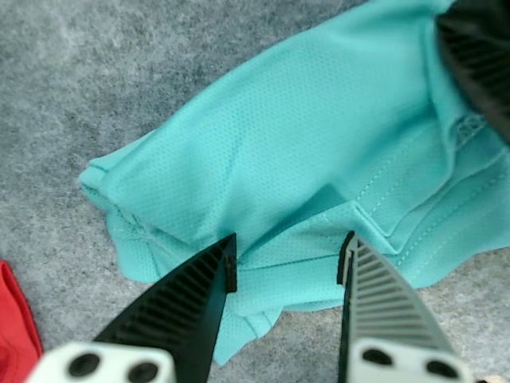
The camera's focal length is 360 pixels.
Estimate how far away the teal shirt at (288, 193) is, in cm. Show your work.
Physical span ≈ 14.2 cm
Opposite edges: (122, 271), (470, 110)
Span in pixels = √((470 − 122)² + (271 − 110)²) = 383 px
Depth = focal length × physical span / span in pixels = 360 × 14.2 / 383 = 13.3 cm
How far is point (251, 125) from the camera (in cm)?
12.0
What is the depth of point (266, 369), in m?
0.186
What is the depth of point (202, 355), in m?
0.092
